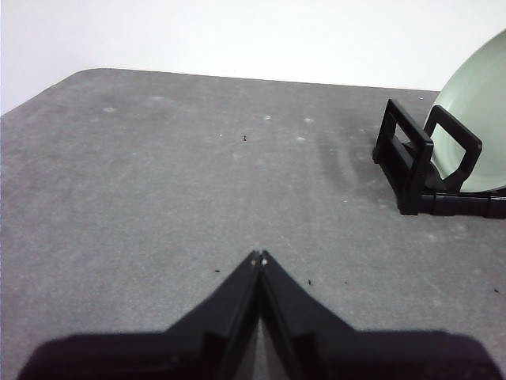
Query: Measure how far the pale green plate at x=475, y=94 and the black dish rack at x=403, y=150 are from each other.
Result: approximately 0.12 metres
